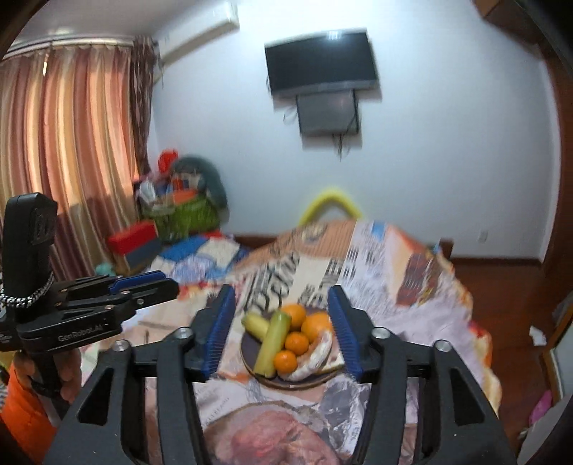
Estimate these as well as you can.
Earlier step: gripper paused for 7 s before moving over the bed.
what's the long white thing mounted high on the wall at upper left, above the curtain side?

It looks like a wall-mounted air conditioner unit.

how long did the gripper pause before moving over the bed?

It paused for 7 s.

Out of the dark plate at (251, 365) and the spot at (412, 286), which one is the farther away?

The spot at (412, 286).

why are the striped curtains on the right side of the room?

They're on the left side.

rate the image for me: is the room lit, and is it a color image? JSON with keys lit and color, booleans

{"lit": true, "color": true}

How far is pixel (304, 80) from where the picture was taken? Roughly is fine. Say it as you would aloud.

One hundred nineteen centimetres.

